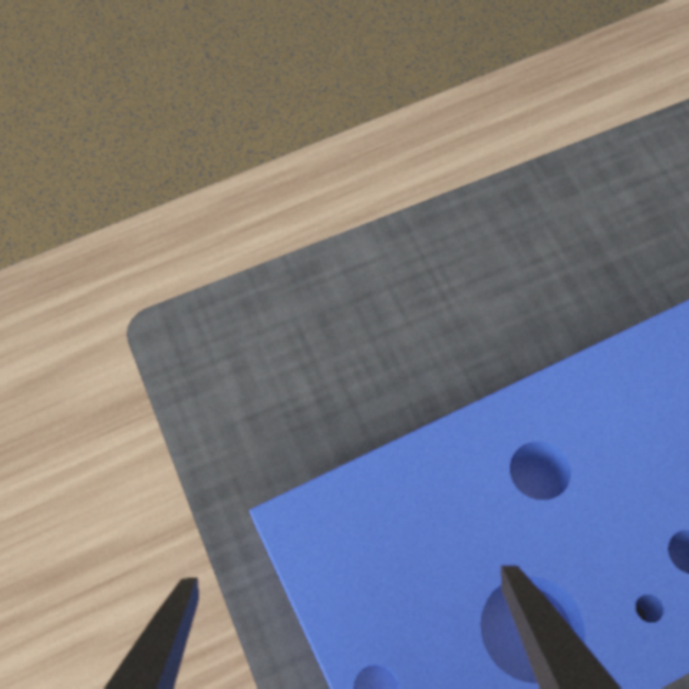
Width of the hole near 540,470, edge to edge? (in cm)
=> 2.4
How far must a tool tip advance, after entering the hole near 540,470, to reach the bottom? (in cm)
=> 2.1
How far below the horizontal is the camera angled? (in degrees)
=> 66
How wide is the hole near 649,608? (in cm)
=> 1.1
